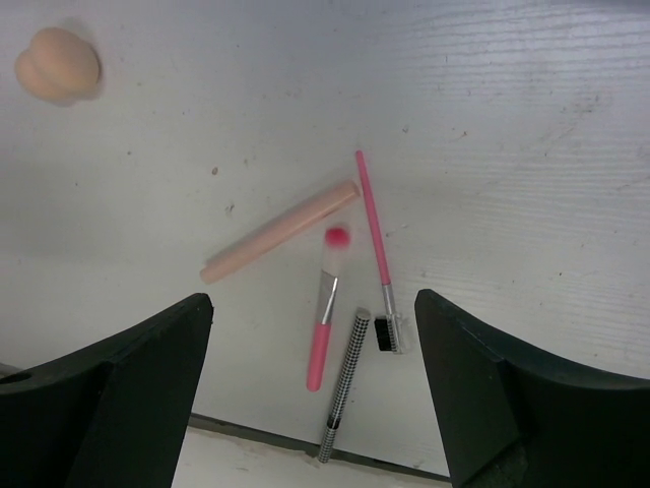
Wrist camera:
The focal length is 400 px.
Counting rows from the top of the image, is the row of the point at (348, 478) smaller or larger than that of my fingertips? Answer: larger
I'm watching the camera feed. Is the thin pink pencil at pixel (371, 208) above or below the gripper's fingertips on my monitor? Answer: above
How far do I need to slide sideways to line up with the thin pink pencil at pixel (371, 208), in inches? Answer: right by 1.3 inches
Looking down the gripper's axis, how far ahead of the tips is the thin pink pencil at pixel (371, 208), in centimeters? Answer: 9.5 centimeters
